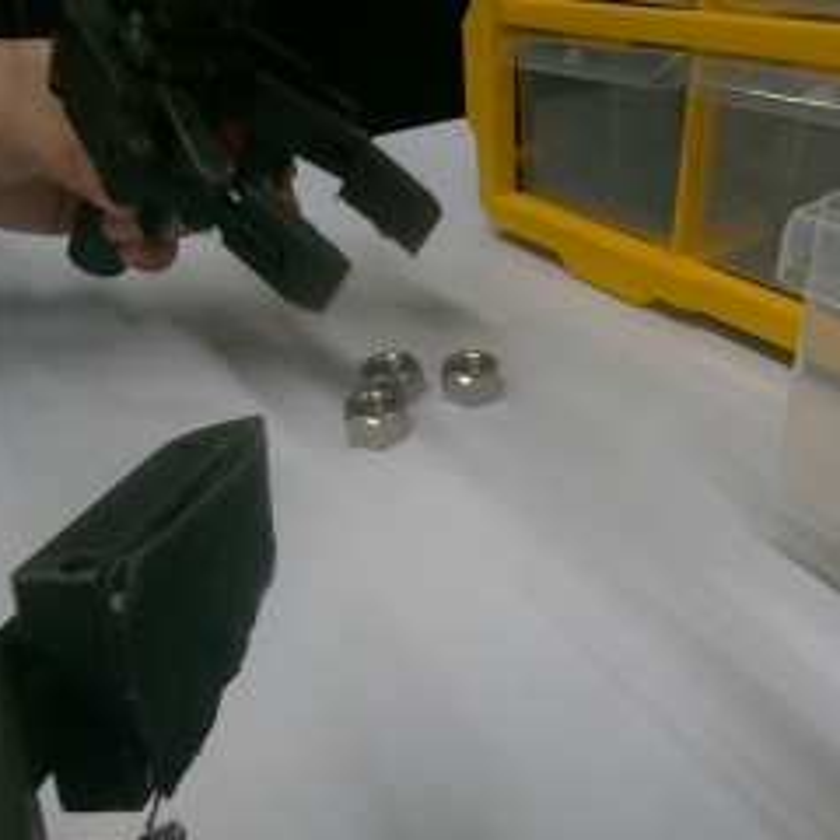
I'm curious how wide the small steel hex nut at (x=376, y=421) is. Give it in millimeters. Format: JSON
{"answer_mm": 21}

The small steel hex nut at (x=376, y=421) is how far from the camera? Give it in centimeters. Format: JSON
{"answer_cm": 25.7}

